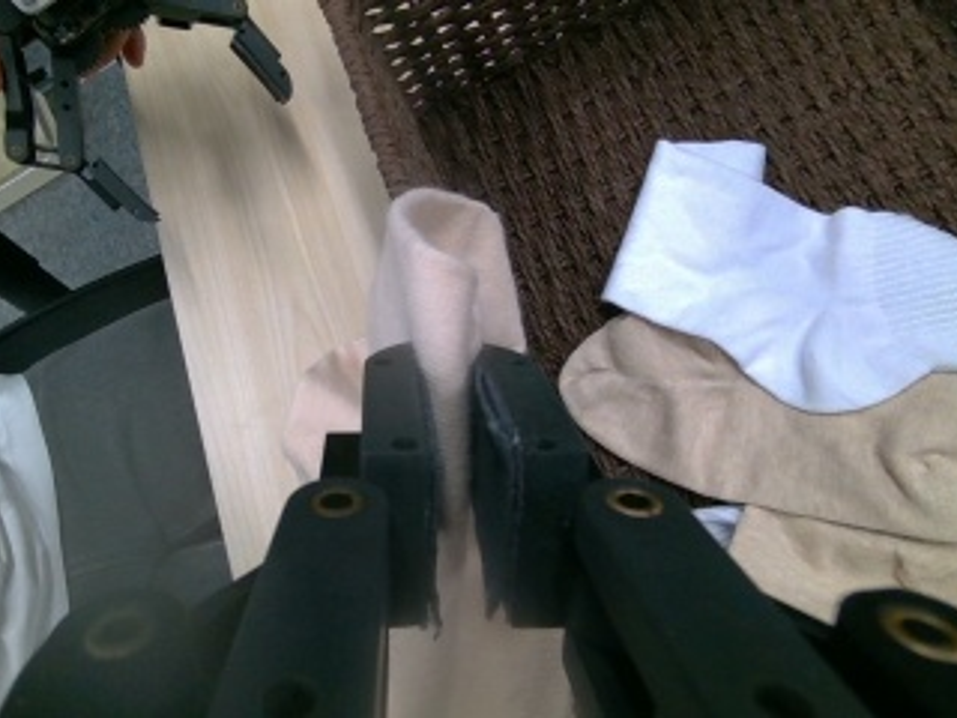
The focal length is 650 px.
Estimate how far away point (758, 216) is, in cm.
28.0
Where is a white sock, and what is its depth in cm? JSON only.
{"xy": [847, 300], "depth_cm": 25.8}
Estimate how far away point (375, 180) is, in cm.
35.4
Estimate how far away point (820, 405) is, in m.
0.249
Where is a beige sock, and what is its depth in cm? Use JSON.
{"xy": [904, 468], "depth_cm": 22.7}
